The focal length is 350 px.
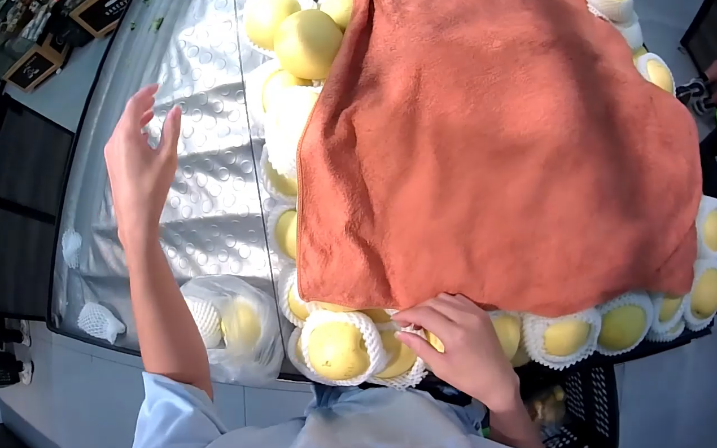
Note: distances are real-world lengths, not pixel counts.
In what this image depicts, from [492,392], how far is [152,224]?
372 millimetres

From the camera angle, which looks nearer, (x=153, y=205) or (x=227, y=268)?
(x=153, y=205)

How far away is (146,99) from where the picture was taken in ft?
0.932

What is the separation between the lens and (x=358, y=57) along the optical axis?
13.28 inches

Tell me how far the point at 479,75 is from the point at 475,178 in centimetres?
10.6

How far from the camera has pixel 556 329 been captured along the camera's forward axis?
0.363 metres

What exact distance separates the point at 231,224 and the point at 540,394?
1.270 metres

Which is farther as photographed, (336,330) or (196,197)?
(196,197)

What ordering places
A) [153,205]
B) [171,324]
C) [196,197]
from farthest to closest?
[196,197] → [171,324] → [153,205]

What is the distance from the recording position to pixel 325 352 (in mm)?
381

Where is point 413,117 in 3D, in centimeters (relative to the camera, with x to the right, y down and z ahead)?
(5.5, -10.4, 32.7)

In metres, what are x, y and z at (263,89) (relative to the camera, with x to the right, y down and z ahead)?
(-0.113, -0.166, 0.391)

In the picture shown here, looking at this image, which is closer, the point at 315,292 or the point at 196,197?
the point at 315,292

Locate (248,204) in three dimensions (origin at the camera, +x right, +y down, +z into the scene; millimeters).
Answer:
(-170, -30, 522)

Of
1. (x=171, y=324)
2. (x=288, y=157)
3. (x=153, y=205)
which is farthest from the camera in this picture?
(x=288, y=157)

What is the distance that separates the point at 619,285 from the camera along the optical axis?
33.9 centimetres

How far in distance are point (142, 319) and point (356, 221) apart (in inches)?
9.71

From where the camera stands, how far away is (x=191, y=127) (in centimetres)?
50.9

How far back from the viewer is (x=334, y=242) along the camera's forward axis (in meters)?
0.370

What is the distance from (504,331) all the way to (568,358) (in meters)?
0.129

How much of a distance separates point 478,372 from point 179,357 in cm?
31.3

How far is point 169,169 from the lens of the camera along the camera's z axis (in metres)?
0.280

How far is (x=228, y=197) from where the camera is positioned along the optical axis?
529mm
